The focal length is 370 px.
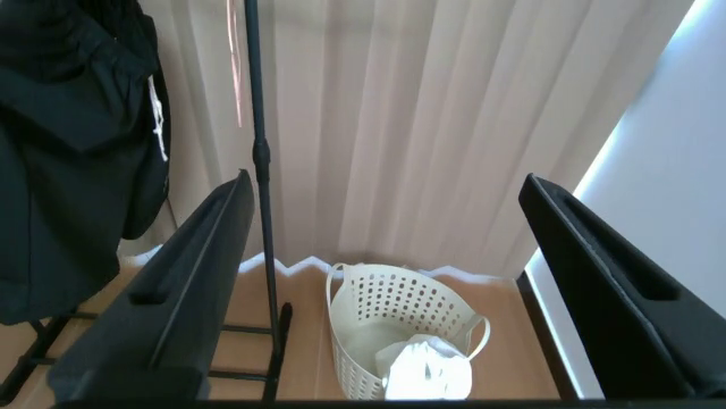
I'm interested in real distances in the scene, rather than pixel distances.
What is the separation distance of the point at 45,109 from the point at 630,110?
1372mm

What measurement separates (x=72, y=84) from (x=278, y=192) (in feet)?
2.605

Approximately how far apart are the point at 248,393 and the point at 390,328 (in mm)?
521

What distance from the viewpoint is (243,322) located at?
1.329 metres

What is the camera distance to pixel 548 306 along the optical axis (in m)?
1.386

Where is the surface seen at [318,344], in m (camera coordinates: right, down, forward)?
(-0.156, 0.502, 1.296)

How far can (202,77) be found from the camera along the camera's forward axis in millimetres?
1009

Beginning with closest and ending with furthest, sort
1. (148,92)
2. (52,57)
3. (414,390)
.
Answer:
1. (52,57)
2. (148,92)
3. (414,390)

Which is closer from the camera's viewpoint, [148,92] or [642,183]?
[148,92]

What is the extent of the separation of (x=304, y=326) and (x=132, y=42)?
105.4 centimetres

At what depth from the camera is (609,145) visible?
44.72 inches

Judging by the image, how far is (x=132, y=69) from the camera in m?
0.592

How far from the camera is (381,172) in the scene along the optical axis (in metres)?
1.237

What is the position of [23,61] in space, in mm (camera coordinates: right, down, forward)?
(-455, -192, 477)

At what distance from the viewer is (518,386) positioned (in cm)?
127.6

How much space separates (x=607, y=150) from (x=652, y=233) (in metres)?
0.311

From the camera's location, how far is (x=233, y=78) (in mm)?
1016

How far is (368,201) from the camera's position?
1.328 m

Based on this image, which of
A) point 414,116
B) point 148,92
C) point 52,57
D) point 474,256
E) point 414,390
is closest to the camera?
point 52,57

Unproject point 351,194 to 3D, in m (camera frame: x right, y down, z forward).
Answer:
(-0.038, -0.036, 1.307)

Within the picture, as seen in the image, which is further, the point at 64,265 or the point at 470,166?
the point at 470,166

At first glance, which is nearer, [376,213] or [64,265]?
[64,265]

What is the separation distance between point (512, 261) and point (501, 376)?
0.479 m
